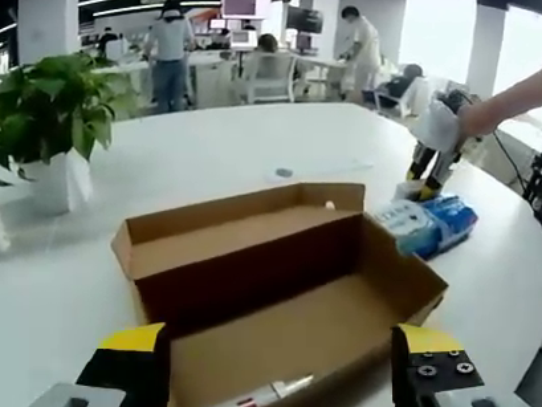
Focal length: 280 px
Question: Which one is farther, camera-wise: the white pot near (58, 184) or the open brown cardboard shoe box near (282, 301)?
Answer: The white pot

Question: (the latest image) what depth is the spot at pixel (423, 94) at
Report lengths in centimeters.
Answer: About 414.4 centimeters

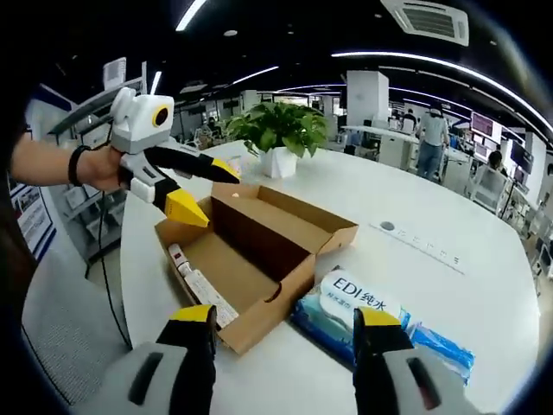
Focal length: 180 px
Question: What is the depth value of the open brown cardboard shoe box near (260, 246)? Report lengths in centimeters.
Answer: About 31.8 centimeters

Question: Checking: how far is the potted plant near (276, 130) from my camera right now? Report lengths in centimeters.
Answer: About 55.8 centimeters

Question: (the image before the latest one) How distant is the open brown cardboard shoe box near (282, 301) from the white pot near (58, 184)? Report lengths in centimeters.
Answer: About 44.6 centimeters

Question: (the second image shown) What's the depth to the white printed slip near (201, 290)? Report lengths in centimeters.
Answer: About 21.5 centimeters

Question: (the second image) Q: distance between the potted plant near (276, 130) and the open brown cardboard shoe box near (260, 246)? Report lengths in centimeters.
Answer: About 43.0 centimeters

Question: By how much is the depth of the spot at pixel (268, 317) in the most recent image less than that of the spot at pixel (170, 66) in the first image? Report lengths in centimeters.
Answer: 219.4 centimeters

